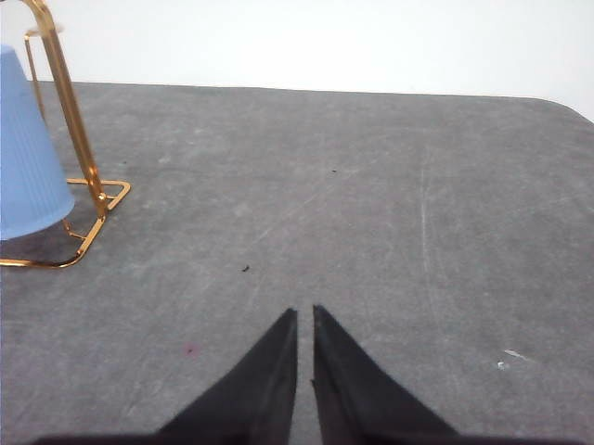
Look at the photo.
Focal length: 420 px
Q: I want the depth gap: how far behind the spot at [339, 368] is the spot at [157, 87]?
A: By about 23.0 inches.
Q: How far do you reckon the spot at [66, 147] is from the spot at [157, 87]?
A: Looks like 9.3 inches.
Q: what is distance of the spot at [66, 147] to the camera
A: 18.8 inches from the camera.
